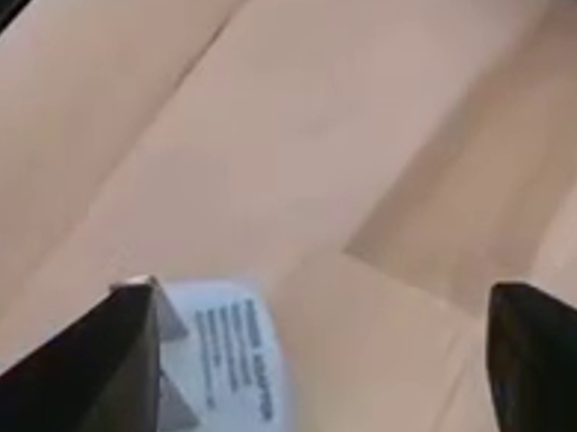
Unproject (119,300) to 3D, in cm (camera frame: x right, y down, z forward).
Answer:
(-1.8, 0.9, 10.2)

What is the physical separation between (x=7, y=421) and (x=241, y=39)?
0.490 ft

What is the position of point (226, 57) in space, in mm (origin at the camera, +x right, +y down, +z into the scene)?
(-14, -35, 209)

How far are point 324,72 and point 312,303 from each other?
54 millimetres

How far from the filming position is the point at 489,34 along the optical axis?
201 mm

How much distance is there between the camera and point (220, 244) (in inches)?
7.23

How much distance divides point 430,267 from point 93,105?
83 mm

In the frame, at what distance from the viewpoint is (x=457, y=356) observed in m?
0.165

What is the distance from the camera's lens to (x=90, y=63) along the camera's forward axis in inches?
8.45

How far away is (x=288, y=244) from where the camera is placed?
0.181 metres

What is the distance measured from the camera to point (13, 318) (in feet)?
0.596

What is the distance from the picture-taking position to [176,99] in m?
0.205

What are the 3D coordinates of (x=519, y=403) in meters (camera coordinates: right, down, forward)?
(0.023, 0.019, 0.099)

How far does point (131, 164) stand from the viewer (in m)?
0.197

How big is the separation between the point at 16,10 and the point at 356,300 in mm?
117

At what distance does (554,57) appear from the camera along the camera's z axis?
19.6cm

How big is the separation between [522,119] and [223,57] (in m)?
0.065
